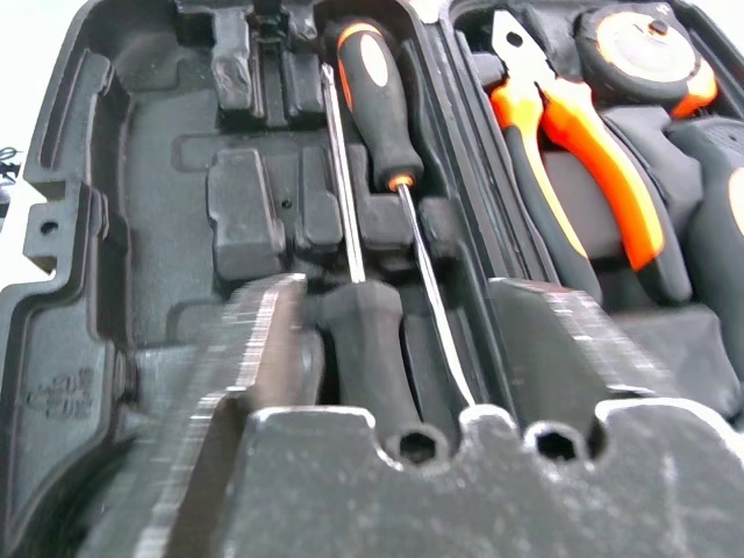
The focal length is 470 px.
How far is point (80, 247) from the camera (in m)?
0.134
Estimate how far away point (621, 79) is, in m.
0.194
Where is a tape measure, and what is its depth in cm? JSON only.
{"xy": [639, 57], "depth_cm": 20.1}
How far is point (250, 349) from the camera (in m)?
0.072
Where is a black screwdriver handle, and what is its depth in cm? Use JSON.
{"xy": [363, 313], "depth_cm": 13.6}
